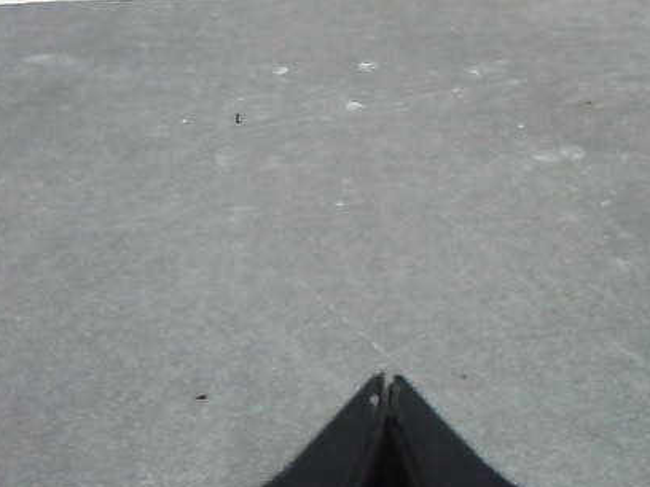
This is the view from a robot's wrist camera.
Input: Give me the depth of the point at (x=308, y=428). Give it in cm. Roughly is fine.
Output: About 26 cm.
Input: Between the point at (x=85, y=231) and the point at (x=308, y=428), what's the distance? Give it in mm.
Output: About 181 mm.
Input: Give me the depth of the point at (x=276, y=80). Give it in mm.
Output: About 534 mm.
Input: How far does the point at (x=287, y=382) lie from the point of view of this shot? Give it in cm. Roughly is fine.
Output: About 28 cm.
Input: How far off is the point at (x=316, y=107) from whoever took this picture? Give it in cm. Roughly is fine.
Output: About 49 cm.
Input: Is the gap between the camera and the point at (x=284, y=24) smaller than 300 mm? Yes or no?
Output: No.
